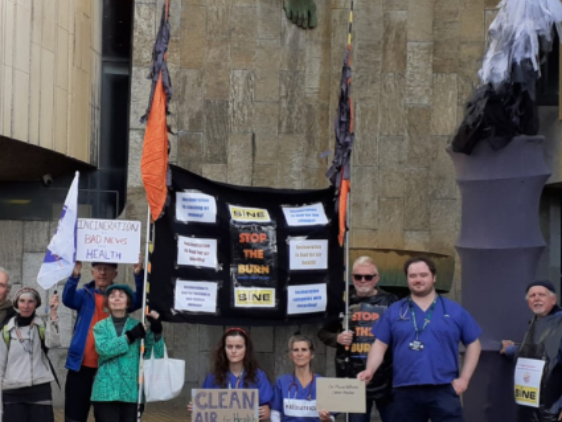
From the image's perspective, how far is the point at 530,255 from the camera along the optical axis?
900 cm

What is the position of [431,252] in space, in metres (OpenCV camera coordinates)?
(2.08, 0.57, 15.23)

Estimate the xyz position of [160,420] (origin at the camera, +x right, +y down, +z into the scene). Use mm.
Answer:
(-1550, 2704, 13662)

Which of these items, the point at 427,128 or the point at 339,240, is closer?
the point at 339,240

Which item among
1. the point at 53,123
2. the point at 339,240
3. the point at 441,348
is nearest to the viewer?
the point at 441,348

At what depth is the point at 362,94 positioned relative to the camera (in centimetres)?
1511

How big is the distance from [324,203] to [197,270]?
57.6 inches

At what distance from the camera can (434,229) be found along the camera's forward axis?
1526 centimetres

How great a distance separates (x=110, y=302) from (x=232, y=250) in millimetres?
1499

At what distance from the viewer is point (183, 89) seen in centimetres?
1487

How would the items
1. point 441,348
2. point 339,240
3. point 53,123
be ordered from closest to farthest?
point 441,348 < point 339,240 < point 53,123

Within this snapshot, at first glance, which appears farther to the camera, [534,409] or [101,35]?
[101,35]

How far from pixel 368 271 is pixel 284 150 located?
6.24 metres

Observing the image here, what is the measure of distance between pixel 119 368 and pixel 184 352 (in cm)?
673

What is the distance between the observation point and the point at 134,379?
8126mm

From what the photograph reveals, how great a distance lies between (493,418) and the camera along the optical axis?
871cm

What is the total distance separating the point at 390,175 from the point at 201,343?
3.52 metres

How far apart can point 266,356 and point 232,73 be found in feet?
13.2

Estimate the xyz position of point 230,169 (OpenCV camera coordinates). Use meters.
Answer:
(-0.71, -0.57, 14.95)

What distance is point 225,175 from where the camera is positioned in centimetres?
1493

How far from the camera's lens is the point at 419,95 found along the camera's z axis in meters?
15.3

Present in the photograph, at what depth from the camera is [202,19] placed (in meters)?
15.0

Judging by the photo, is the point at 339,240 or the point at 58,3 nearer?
the point at 339,240
